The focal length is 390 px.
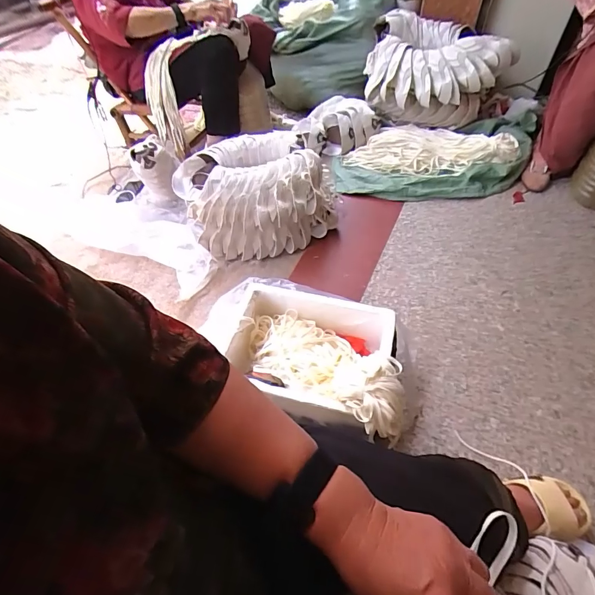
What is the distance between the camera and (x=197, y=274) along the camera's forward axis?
1.18 m

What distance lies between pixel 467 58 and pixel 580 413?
1.09m

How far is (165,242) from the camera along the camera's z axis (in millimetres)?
1236

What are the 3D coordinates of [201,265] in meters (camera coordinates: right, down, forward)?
(-0.287, -0.097, 1.180)

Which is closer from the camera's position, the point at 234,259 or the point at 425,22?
the point at 234,259

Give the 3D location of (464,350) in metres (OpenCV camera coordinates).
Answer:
(0.406, 0.129, 0.955)

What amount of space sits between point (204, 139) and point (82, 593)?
1663 millimetres

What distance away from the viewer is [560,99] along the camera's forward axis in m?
1.17

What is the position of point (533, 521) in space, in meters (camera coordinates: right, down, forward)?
(0.400, 0.380, 0.667)

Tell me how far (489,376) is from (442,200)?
24.58 inches

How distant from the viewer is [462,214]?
4.039 feet

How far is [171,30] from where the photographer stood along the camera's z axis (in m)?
1.32

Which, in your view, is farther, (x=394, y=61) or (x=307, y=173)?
(x=394, y=61)

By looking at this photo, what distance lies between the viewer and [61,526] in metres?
0.19

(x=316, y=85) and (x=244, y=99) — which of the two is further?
(x=316, y=85)

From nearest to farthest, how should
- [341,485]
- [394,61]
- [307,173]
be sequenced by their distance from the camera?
[341,485], [307,173], [394,61]

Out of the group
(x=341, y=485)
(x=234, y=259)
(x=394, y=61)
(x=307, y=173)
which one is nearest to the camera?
(x=341, y=485)

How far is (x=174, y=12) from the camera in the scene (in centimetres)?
127.9

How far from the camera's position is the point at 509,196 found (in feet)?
4.19

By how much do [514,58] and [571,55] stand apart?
0.16 m

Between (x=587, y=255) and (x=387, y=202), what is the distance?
59.1 cm

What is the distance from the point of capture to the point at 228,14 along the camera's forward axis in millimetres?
1409

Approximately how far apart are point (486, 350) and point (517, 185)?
65.6 centimetres
